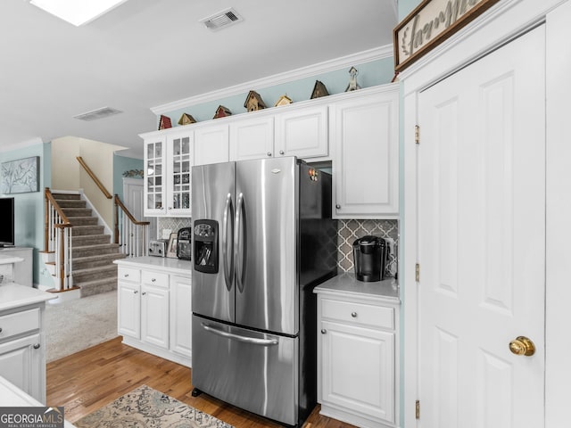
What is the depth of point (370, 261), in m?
2.293
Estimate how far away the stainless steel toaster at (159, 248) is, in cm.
355.9
